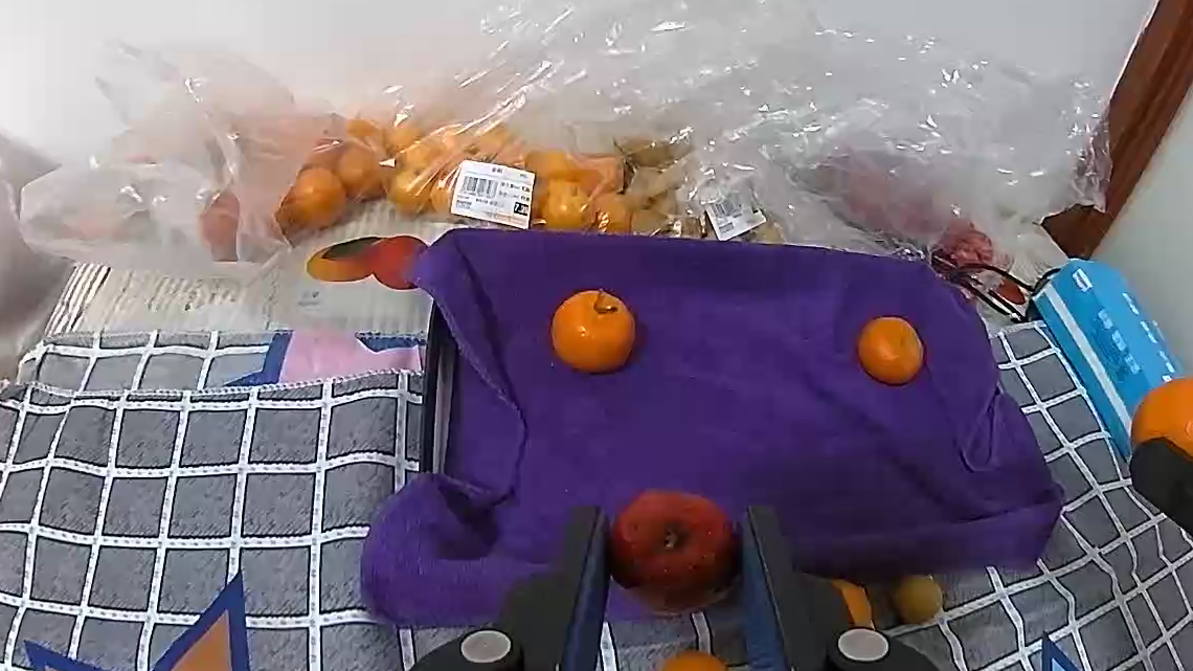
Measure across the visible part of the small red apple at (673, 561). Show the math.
Physical size ≈ 2.2 cm
Edges: (670, 612), (678, 493)
Size in the image = sqrt((678 - 670)^2 + (612 - 493)^2) = 119 px
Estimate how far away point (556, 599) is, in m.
0.087
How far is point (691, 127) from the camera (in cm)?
41.7
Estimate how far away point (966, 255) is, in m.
0.474
